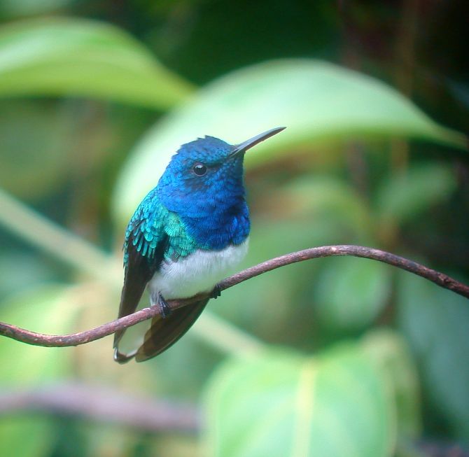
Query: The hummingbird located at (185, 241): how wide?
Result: 4 centimetres.
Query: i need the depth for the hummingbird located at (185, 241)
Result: 32 centimetres.
